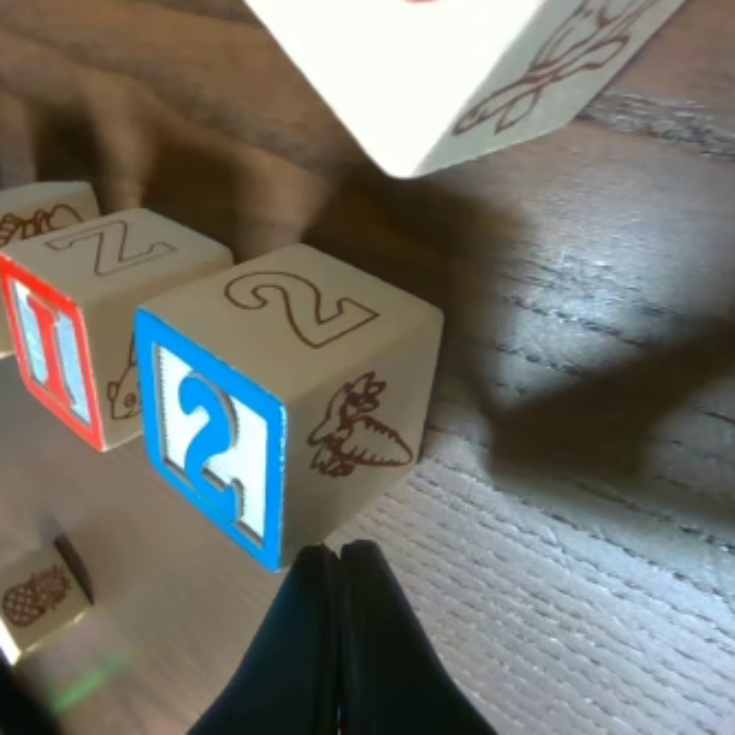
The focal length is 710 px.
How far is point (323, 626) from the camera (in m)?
0.07
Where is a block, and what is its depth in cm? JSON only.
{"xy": [288, 343], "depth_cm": 8.6}
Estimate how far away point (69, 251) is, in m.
0.12
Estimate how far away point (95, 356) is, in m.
0.11
